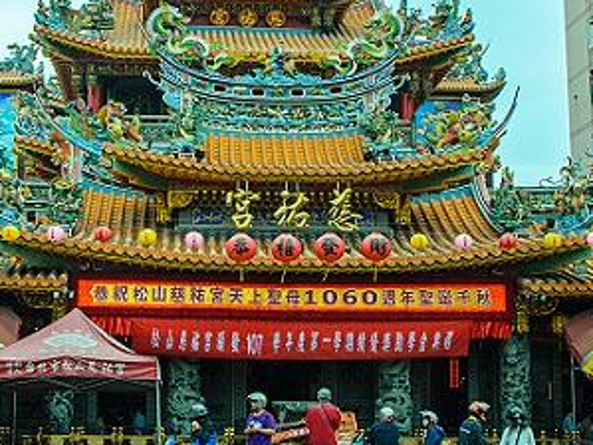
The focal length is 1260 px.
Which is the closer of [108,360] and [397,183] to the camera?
[108,360]

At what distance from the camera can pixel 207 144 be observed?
24156 millimetres

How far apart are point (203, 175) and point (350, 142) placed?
3420 mm

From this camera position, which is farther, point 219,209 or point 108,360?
point 219,209

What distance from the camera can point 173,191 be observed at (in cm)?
2341

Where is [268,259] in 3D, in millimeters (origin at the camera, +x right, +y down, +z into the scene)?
(-486, 632, 22034)

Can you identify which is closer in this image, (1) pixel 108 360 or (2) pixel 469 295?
(1) pixel 108 360

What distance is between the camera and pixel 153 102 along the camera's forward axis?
100 ft

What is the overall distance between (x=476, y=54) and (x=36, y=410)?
15.6 meters

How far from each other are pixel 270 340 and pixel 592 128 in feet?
98.1

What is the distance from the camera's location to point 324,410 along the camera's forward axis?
55.3ft

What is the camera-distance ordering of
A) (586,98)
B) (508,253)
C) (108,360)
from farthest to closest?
(586,98)
(508,253)
(108,360)

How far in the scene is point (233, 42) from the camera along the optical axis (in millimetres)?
29945

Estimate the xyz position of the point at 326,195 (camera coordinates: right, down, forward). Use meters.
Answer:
(0.56, -0.51, 23.75)

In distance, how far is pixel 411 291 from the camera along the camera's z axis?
22619 mm

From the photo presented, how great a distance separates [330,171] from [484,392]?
5092mm

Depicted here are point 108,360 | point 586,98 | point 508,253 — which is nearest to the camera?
point 108,360

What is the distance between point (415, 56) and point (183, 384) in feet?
34.3

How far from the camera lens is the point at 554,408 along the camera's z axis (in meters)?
24.1

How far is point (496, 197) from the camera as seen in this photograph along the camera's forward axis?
23.4 m

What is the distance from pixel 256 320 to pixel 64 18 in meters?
10.4

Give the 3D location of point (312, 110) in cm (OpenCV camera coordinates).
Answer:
(32, -224, 2506)

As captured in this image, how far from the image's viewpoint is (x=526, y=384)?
75.6 feet
